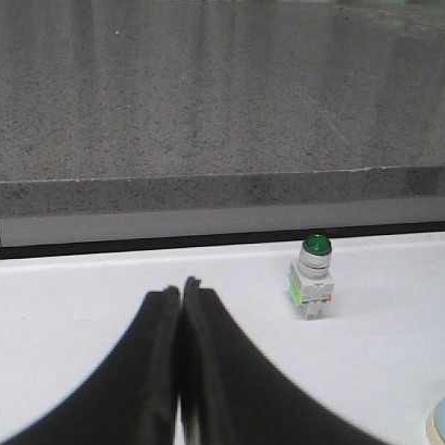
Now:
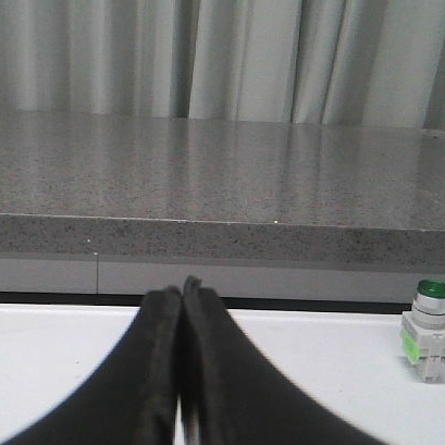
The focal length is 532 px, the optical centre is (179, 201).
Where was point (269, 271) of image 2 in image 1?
[172, 215]
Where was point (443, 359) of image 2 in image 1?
[323, 301]
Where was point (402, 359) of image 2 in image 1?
[288, 295]
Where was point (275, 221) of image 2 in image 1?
[176, 172]
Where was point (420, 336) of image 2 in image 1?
[303, 286]
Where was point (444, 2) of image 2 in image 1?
out of view
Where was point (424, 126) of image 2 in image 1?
out of view
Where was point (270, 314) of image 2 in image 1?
[174, 255]
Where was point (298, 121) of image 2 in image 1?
out of view
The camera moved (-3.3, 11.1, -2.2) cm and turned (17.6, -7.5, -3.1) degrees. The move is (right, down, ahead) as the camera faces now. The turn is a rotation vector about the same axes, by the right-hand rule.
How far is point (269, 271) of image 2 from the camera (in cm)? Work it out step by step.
In image 1: (172, 215)
Lens distortion: small
With the camera's turn undone = (172, 215) rotated by (-17.6, 7.5, 3.1) degrees = (239, 388)
Shift in y = 388 - 271 = 117 px
Pixels from centre = 388 - 201 = 187 px
Depth = (focal length * move down - pixels from centre * move ahead) / shift = (532 * 11.1 - 187 * (-2.2)) / 117 = (5905.2 - (-411.4)) / 117 = 6316.6 / 117 = 54.0 cm
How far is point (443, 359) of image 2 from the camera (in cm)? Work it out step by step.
In image 1: (323, 301)
Lens distortion: small
With the camera's turn undone = (323, 301) rotated by (-17.6, 7.5, 3.1) degrees = (413, 509)
Shift in y = 509 - 359 = 150 px
Pixels from centre = 509 - 201 = 308 px
Depth = (focal length * move down - pixels from centre * move ahead) / shift = (532 * 11.1 - 308 * (-2.2)) / 150 = (5905.2 - (-677.6)) / 150 = 6582.8 / 150 = 43.9 cm
